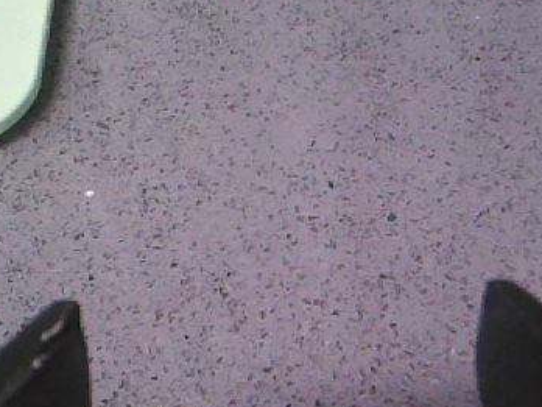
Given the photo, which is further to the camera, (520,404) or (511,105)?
(511,105)

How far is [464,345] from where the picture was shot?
0.856 ft

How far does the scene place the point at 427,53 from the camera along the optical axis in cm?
32.7

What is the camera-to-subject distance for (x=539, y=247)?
0.28 m

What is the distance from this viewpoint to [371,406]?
253 mm

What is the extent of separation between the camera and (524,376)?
0.10 m

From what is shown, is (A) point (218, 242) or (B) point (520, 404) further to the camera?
(A) point (218, 242)

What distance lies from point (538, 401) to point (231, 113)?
0.24 meters

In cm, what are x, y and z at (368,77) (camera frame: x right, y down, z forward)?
(4.1, -5.4, 32.3)

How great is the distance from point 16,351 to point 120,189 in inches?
8.19

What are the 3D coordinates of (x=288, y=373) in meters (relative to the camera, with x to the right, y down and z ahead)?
(0.006, 0.056, 0.260)

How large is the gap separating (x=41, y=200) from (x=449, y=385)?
16.6 centimetres

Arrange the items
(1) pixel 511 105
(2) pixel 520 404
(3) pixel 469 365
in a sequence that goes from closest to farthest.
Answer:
(2) pixel 520 404, (3) pixel 469 365, (1) pixel 511 105

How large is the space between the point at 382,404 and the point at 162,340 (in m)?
0.08

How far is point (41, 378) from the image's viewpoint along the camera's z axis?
0.09 m

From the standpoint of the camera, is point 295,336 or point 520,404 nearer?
point 520,404

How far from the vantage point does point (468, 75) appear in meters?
0.32

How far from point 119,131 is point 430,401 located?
0.525 feet

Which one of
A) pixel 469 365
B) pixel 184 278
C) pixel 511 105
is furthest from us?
pixel 511 105

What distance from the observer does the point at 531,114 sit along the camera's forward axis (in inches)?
12.10

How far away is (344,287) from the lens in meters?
0.27

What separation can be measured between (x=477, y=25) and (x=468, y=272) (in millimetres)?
120

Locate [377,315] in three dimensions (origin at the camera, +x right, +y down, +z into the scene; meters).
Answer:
(0.037, 0.038, 0.268)
